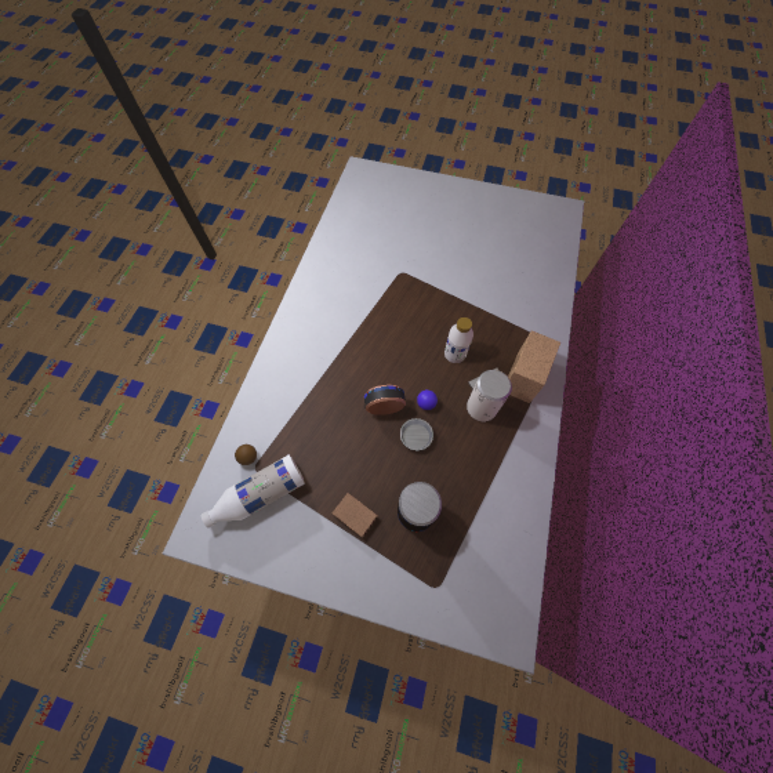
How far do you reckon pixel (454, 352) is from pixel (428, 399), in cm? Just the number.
13
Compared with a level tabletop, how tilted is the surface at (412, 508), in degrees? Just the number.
1
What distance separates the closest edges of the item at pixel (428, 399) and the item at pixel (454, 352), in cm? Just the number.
10
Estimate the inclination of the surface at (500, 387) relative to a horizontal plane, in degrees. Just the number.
1
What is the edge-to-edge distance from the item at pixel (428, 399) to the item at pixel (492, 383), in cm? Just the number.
7
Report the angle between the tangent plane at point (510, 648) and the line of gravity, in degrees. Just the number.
90
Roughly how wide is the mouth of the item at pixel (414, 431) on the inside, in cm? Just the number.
6
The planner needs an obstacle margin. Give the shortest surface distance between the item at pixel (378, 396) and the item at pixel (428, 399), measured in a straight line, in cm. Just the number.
3
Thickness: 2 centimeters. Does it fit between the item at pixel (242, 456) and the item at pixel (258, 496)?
Yep
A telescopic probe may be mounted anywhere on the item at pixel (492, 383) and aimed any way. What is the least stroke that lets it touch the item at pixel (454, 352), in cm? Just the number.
9
